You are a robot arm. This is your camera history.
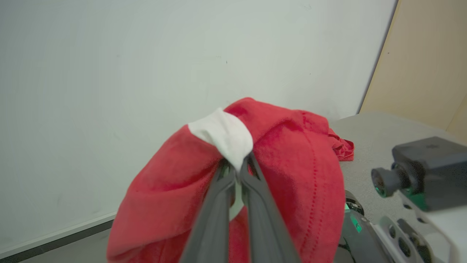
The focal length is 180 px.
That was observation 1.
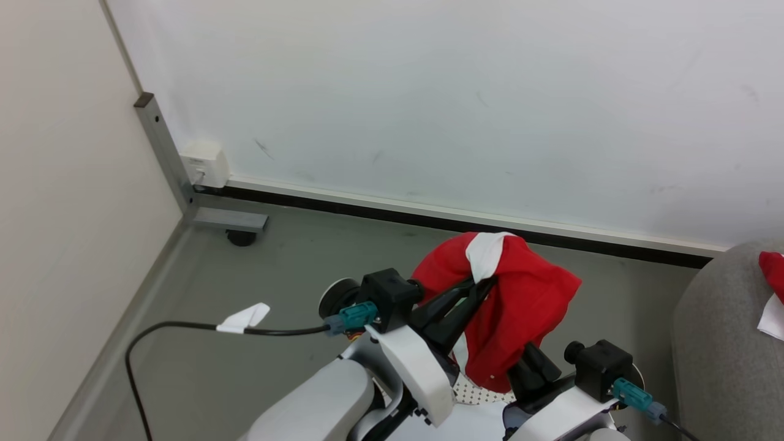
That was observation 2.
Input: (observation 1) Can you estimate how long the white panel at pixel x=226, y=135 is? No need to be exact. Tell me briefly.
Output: around 3 centimeters
